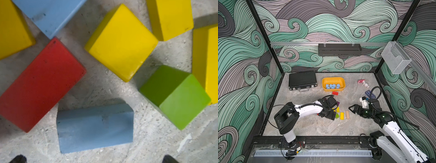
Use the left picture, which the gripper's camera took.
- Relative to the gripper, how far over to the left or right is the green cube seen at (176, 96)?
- Right: 5.7 cm
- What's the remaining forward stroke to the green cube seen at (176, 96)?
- ~1.8 cm
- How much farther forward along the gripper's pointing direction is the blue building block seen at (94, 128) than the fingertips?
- ~2.0 cm
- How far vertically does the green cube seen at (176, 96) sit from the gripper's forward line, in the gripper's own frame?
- Up: 3.6 cm
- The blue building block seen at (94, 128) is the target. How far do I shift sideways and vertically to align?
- Right: 0.1 cm, up: 0.8 cm
